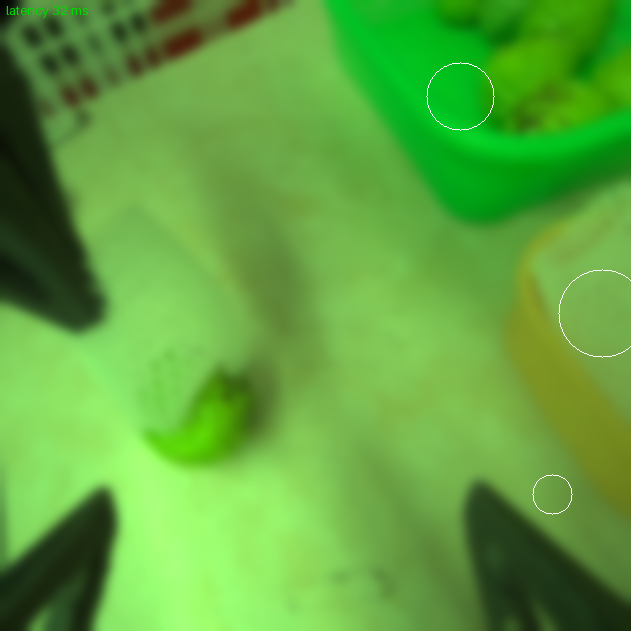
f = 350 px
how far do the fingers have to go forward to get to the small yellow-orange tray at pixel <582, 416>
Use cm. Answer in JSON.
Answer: {"result_cm": 7.5}
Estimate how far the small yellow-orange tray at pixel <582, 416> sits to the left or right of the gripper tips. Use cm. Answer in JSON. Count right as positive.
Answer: {"right_cm": 14.9}
